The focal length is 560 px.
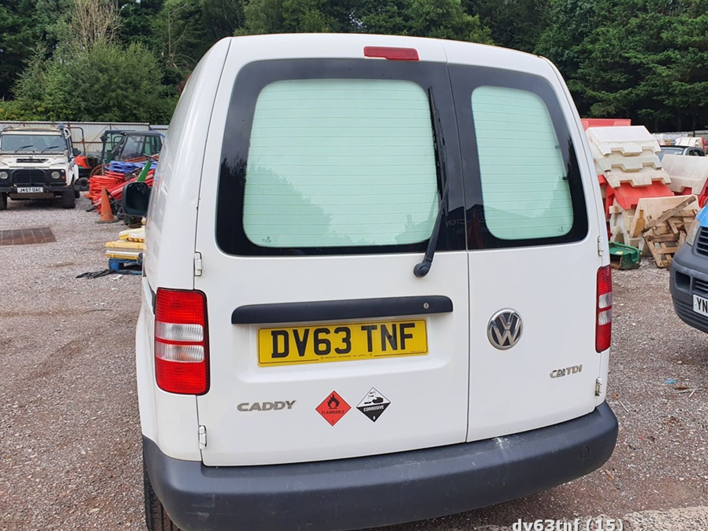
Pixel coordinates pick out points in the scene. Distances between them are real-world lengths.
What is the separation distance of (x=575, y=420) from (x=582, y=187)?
0.92m

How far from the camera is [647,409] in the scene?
3.62m

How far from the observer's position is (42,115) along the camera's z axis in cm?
3223

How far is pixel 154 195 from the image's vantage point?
2.57m

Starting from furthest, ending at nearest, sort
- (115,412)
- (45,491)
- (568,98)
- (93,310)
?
(93,310)
(115,412)
(45,491)
(568,98)

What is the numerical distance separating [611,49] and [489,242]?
3622 centimetres

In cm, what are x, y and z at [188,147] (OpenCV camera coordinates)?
(-53, -38, 182)

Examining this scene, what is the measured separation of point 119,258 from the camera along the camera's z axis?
750cm

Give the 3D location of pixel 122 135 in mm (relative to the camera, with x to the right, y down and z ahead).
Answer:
(-6210, -3507, 15121)

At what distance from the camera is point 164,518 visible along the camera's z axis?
228 cm

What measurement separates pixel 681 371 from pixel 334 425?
3.42 meters

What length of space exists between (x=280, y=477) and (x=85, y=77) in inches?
1398

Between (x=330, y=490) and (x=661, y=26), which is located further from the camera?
(x=661, y=26)

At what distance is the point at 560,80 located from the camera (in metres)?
2.27

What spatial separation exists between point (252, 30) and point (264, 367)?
4140 cm

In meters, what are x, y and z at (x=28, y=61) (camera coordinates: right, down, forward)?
(-19.60, -12.33, 33.87)

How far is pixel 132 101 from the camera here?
3333cm

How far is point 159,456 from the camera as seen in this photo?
1.92 meters

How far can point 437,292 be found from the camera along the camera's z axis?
1923 millimetres

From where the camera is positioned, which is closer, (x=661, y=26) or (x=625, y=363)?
(x=625, y=363)

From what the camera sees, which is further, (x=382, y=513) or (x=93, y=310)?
(x=93, y=310)

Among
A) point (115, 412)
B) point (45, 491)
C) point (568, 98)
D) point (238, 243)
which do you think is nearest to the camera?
point (238, 243)

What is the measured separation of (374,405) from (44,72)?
38667mm
